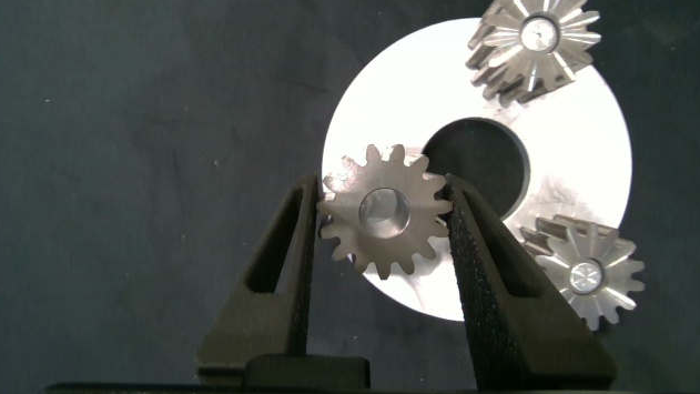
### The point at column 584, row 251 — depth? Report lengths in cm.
13.6 cm.

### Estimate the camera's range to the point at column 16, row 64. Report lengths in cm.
18.0 cm.

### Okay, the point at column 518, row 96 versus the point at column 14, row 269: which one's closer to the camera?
The point at column 518, row 96.

